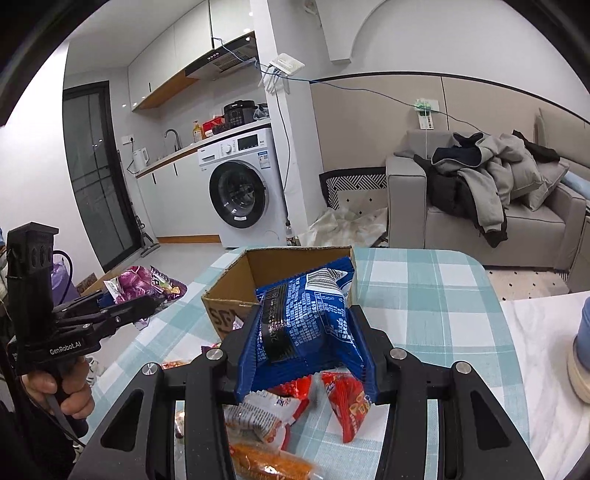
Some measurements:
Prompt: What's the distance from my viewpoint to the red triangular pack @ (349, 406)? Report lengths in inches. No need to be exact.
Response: 8 in

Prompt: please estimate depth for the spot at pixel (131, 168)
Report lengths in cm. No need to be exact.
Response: 215 cm

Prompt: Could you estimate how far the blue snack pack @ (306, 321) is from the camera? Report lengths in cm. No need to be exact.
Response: 10 cm

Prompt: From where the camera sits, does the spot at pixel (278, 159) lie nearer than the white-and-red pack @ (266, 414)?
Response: no

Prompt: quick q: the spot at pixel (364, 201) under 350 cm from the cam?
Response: yes

